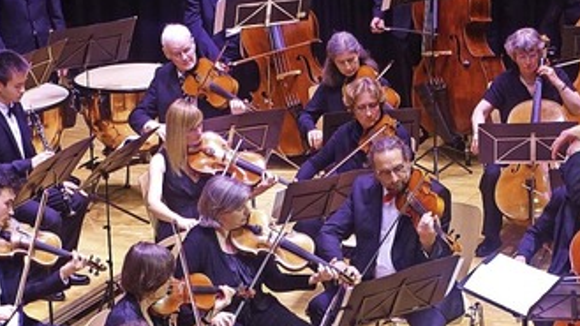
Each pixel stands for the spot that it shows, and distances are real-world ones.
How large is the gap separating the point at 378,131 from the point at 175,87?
1.37 m

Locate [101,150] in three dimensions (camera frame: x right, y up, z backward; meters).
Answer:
(-1.24, 0.08, -10.31)

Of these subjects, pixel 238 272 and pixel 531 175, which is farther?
pixel 531 175

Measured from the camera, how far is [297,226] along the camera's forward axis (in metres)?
8.06

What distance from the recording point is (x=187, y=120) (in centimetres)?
730

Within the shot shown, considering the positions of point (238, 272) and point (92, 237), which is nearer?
point (238, 272)

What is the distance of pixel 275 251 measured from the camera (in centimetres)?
659

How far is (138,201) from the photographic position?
31.5 feet

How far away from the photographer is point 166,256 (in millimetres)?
5777

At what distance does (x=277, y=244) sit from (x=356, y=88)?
1.42m

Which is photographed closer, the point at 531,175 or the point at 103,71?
the point at 531,175

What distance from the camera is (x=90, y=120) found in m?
9.19

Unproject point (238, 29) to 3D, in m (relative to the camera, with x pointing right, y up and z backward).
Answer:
(-0.29, 0.77, -8.94)

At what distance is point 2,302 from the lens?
654 centimetres

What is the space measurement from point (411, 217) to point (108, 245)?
2.17m

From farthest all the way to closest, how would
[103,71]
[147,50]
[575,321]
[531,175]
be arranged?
[147,50] > [103,71] > [531,175] > [575,321]

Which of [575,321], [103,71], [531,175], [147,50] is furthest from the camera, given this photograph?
[147,50]

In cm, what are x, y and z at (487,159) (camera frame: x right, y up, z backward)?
(93, 2, -729)

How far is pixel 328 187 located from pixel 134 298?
4.44 ft

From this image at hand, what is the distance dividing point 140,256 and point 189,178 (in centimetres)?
172

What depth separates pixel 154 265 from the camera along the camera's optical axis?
575 centimetres

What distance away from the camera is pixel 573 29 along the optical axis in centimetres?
825

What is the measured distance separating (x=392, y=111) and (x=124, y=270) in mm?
2455
